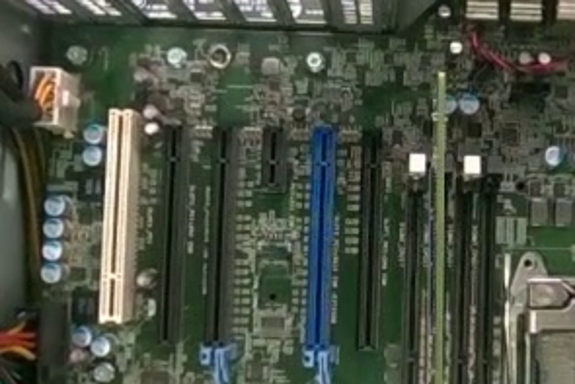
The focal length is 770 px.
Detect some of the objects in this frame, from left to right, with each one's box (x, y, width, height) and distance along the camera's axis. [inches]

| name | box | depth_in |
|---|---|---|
| multicolored wire bundle | [6, 129, 41, 169] | 12.1 |
| multicolored wire bundle | [33, 76, 24, 35] | 11.6 |

